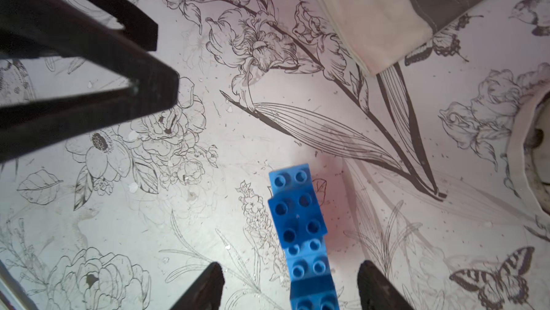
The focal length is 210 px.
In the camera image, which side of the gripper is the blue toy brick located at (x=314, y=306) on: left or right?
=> Right.
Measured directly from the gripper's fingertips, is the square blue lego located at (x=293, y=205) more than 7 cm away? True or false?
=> False.
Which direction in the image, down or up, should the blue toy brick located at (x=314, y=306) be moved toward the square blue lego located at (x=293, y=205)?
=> Up.
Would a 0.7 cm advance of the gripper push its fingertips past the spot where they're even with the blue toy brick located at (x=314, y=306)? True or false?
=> False.
